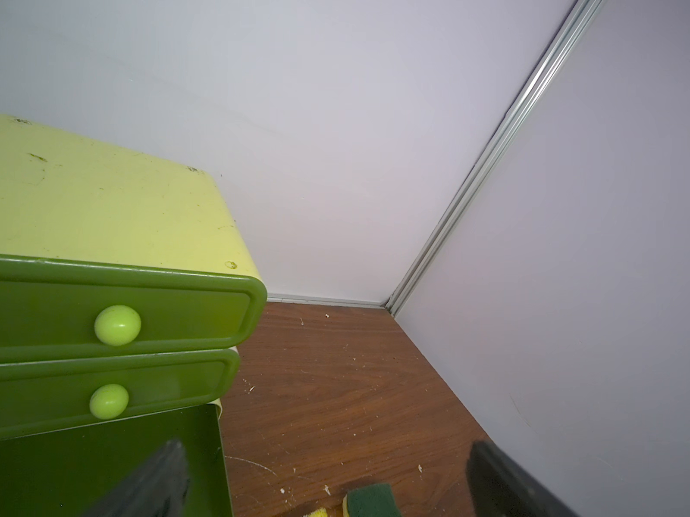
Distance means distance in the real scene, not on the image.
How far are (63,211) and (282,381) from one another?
0.339 metres

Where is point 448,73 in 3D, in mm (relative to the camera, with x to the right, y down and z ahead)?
(179, -303, 543)

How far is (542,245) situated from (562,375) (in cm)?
22.5

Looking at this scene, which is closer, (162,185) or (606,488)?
(162,185)

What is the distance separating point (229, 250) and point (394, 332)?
0.562m

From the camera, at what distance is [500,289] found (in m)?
0.636

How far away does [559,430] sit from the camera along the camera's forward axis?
531 mm

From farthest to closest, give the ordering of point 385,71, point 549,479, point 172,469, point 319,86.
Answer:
point 549,479, point 385,71, point 319,86, point 172,469

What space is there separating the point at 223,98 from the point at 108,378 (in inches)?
13.41

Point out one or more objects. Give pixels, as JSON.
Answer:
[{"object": "pulled-out bottom drawer", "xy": [67, 457]}]

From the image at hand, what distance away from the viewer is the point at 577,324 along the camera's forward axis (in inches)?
21.12

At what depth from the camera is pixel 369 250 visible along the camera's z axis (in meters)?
0.688

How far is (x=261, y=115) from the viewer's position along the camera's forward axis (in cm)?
42.1

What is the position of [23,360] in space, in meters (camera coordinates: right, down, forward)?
(-0.190, 0.056, 0.154)

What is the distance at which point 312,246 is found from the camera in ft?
1.955

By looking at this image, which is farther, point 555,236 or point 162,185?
point 555,236

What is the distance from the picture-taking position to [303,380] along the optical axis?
455 mm

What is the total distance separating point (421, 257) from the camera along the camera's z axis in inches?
30.56
